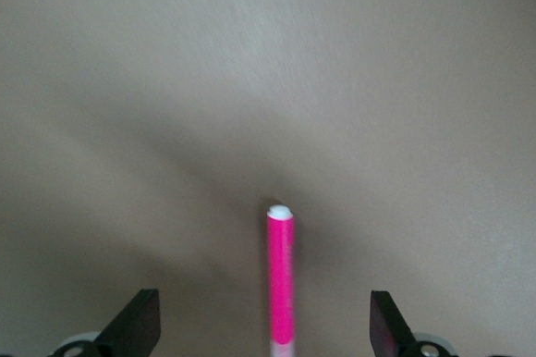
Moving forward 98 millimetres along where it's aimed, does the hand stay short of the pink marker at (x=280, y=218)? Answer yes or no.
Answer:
No
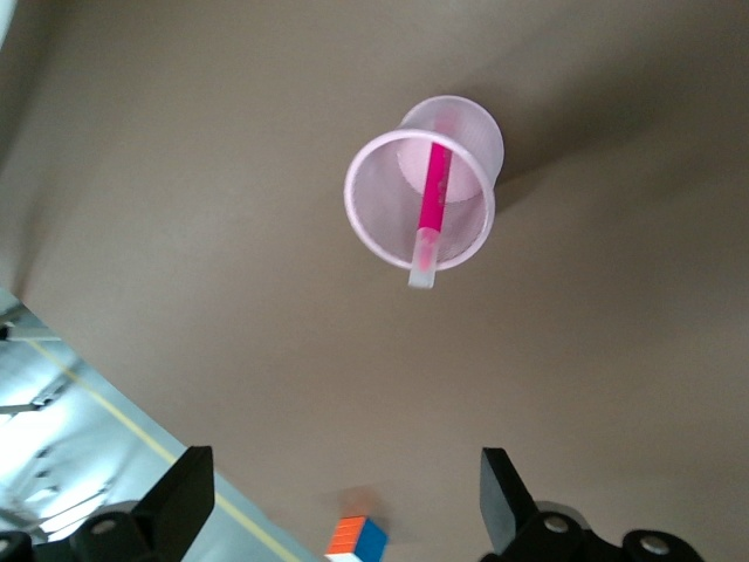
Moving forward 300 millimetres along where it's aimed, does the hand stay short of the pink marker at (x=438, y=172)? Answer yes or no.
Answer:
No
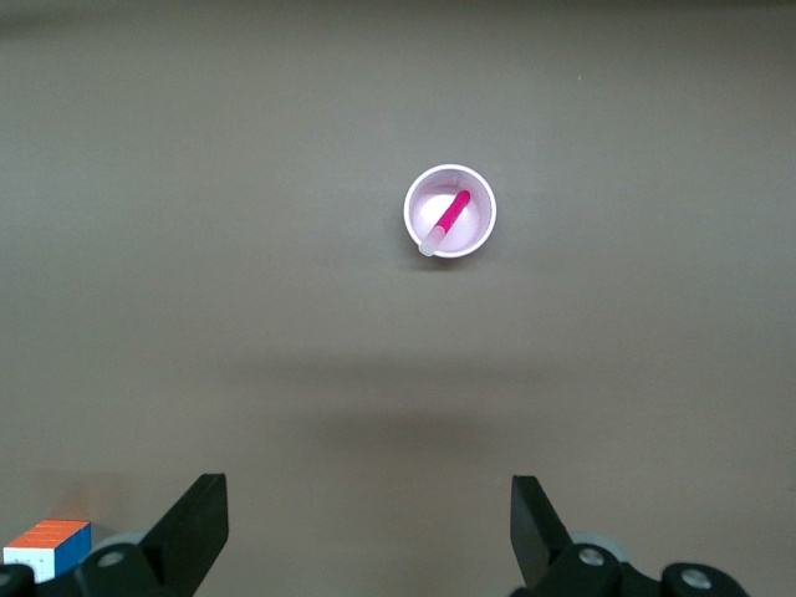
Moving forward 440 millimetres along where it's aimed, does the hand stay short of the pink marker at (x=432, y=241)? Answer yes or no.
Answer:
No
